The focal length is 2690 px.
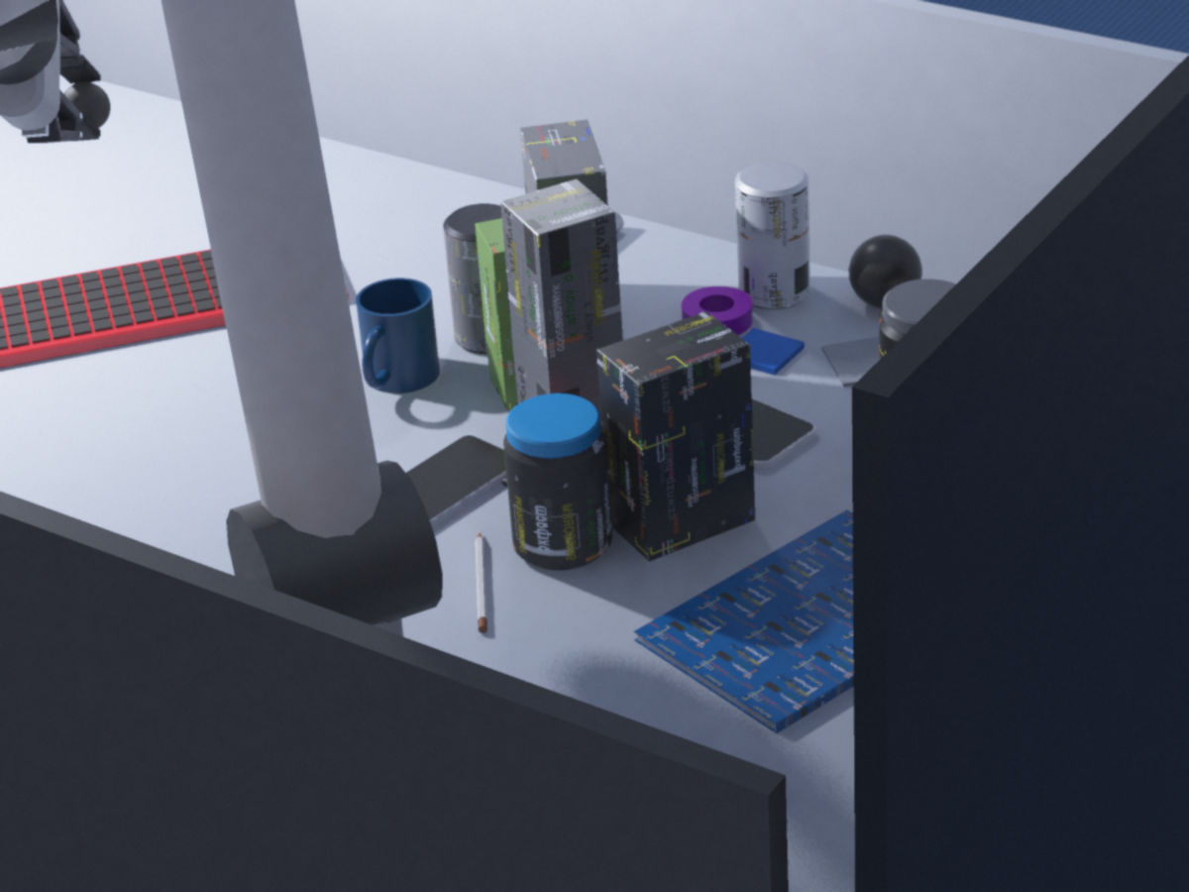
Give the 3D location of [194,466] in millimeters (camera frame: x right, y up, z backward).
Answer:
(-340, -17, -2286)

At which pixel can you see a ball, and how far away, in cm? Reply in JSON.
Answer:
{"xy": [90, 101], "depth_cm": 211.5}

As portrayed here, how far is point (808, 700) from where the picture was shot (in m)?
1.960

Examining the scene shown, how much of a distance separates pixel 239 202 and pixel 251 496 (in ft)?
1.954

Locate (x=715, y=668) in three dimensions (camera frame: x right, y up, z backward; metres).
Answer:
(0.090, -0.165, -1.998)

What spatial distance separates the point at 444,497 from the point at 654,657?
0.902 feet

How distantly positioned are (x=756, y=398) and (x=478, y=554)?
32.2 cm

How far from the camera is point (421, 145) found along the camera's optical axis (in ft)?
9.973

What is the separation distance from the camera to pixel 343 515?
178.0 centimetres

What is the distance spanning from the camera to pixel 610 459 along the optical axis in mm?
2131

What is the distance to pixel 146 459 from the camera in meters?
2.299

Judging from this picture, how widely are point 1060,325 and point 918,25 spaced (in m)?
1.158

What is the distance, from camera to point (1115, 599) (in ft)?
5.562

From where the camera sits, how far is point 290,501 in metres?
1.773

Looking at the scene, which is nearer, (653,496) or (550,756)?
(550,756)

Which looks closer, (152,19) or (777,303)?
(777,303)

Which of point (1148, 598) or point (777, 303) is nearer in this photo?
point (1148, 598)

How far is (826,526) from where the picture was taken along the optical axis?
2.142 m

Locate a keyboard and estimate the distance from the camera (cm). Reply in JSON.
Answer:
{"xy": [109, 307], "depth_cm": 249.4}
